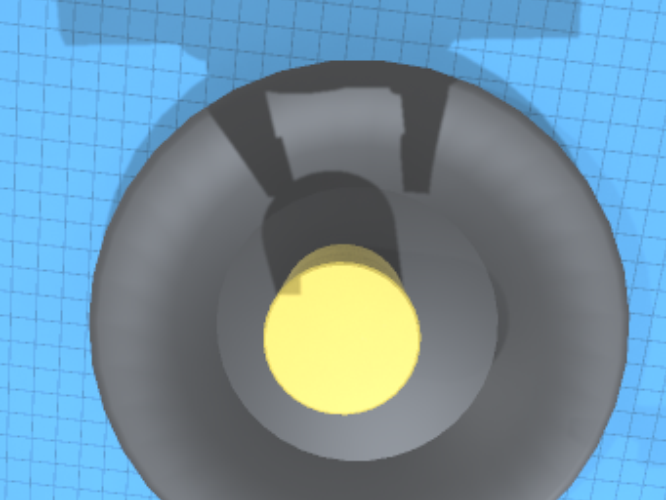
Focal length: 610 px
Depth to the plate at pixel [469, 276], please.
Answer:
about 7.8 inches
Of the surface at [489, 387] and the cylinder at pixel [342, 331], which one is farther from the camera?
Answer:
the surface at [489, 387]
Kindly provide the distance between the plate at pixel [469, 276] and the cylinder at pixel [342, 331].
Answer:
about 2.4 inches
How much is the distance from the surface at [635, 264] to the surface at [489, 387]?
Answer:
about 2.5 inches
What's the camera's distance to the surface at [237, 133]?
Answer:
about 7.2 inches
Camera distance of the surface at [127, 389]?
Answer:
about 7.5 inches
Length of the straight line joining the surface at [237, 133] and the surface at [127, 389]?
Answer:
about 3.4 inches
